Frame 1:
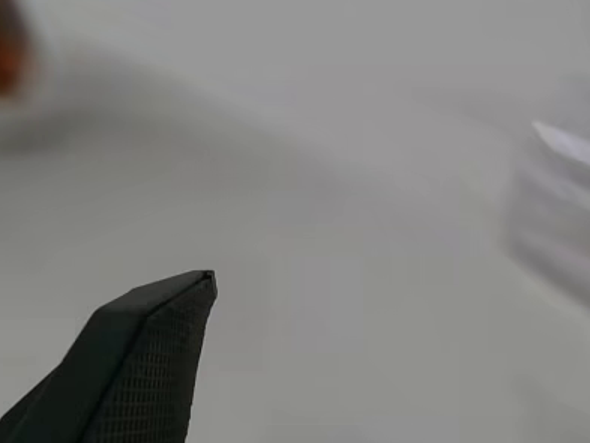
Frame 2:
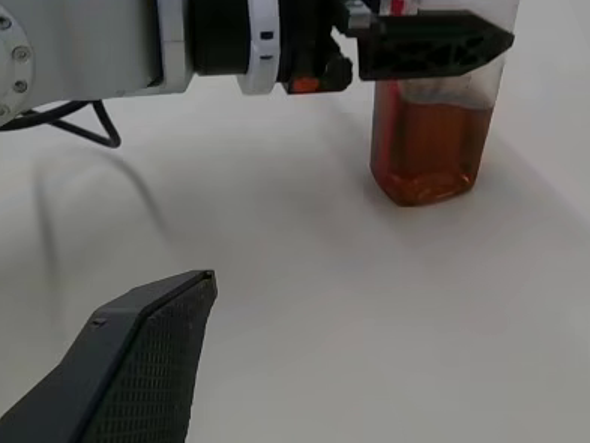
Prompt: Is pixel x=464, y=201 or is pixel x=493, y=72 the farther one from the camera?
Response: pixel x=464, y=201

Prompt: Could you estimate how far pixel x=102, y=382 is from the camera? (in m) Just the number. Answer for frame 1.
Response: 0.066

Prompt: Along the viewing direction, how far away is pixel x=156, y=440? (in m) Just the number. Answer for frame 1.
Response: 0.077

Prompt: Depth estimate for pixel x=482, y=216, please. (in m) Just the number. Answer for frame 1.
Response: 0.225

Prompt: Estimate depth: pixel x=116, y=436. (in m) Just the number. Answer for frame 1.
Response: 0.066

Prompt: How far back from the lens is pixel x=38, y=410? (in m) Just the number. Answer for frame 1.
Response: 0.065

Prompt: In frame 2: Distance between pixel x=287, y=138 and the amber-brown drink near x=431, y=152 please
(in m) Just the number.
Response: 0.104

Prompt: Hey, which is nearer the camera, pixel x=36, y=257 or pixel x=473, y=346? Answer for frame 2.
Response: pixel x=473, y=346

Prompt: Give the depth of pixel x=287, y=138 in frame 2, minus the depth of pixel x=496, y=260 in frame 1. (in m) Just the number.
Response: 0.158

